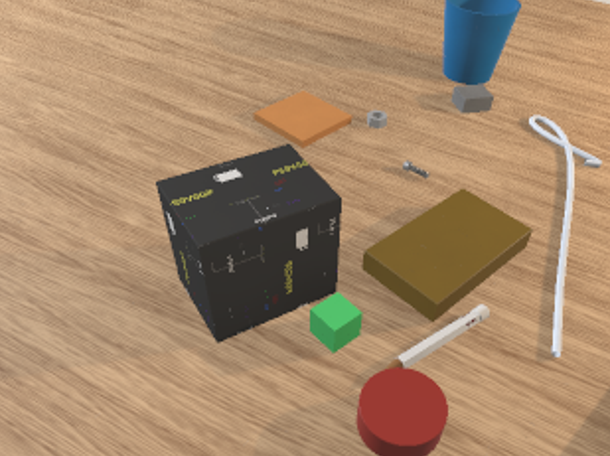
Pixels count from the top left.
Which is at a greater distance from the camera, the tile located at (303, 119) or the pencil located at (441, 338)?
tile

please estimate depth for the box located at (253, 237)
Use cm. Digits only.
33.7

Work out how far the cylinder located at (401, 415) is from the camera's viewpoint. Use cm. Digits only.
31.1

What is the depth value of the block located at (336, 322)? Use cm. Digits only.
36.0

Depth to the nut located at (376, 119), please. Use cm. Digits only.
58.8

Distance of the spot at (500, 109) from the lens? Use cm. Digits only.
63.0

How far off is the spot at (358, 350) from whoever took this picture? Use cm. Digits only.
37.3

